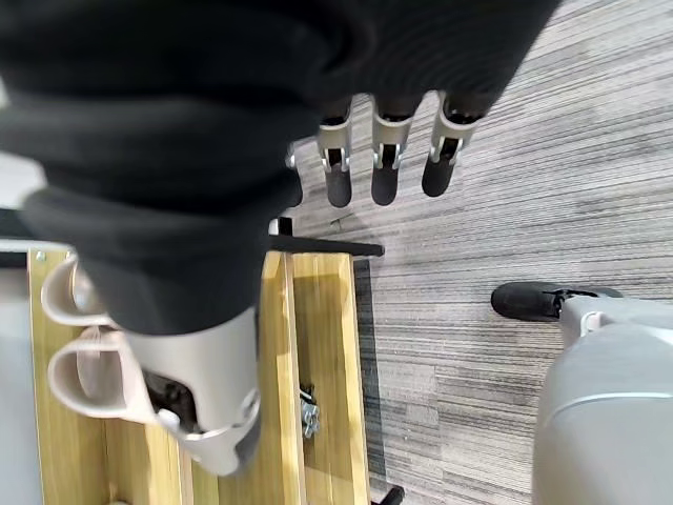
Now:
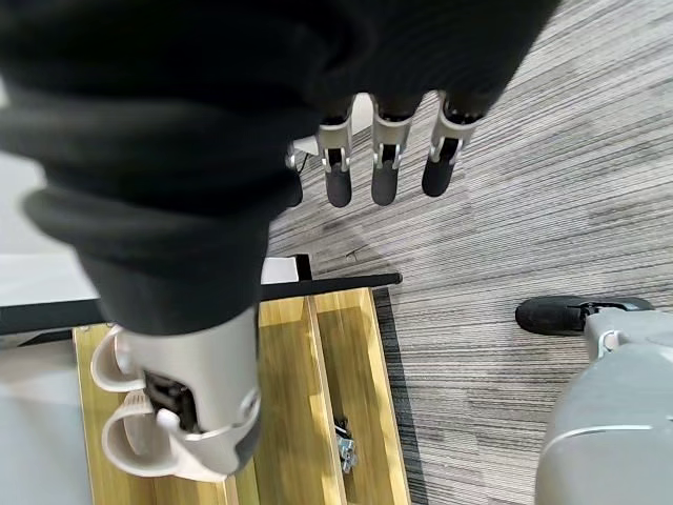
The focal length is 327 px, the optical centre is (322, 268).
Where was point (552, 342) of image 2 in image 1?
[523, 326]
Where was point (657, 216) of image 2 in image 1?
[642, 210]
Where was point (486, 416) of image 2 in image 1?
[450, 392]
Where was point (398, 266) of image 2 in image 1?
[381, 238]
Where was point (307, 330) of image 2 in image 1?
[281, 289]
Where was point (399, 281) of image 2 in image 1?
[381, 253]
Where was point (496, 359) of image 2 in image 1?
[466, 338]
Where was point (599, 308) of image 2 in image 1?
[573, 296]
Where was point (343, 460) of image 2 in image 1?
[305, 425]
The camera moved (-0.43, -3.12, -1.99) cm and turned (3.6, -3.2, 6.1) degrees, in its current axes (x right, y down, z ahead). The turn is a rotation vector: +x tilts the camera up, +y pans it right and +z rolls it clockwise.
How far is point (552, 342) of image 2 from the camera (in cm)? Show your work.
Match in image 1: (523, 326)
Lens distortion: small
With the camera's turn undone = (523, 326) rotated by (-3.6, 3.2, -6.1) degrees = (558, 326)
Disparity in y = 326 − 342 = -16 px
Pixels from centre = 326 − 268 = 58 px
Depth = (focal length × move down − pixels from centre × move ahead) / disparity = (327 × (-3.12) − 58 × (-1.99)) / (-16) = (-1020.24 − (-115.42)) / (-16) = -904.82 / (-16) = 56.6 cm
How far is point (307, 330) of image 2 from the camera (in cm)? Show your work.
Match in image 1: (281, 289)
Lens distortion: small
With the camera's turn undone = (281, 289) rotated by (-3.6, 3.2, -6.1) degrees = (303, 313)
Disparity in y = 313 − 330 = -17 px
Pixels from centre = 313 − 268 = 45 px
Depth = (focal length × move down − pixels from centre × move ahead) / disparity = (327 × (-3.12) − 45 × (-1.99)) / (-17) = (-1020.24 − (-89.55)) / (-17) = -930.69 / (-17) = 54.7 cm
